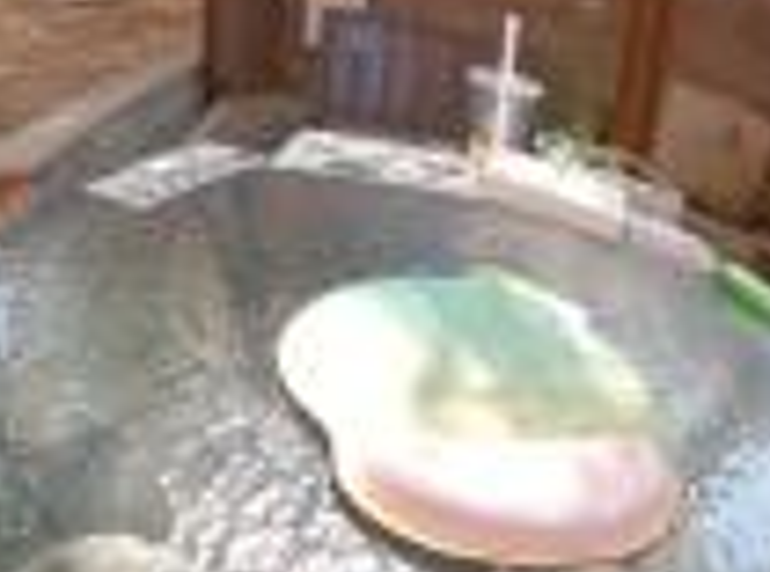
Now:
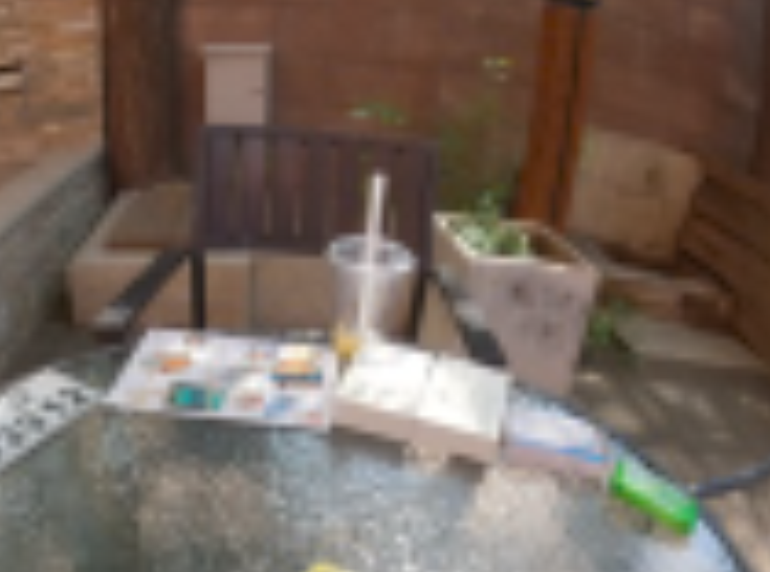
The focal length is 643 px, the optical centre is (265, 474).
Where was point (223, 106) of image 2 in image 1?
[322, 26]
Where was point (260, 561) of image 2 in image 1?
[433, 260]
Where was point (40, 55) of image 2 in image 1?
out of view
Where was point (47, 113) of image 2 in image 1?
[147, 22]
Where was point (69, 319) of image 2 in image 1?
hidden
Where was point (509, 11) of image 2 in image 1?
out of view
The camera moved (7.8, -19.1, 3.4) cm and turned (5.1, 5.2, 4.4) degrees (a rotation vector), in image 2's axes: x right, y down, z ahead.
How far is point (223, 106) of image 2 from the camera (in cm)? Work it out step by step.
Match in image 1: (322, 26)
Lens distortion: too large to triangulate
Estimated depth ≈ 283.7 cm
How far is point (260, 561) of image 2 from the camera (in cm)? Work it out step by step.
Match in image 1: (433, 260)
Lens distortion: too large to triangulate
Estimated depth ≈ 45.2 cm
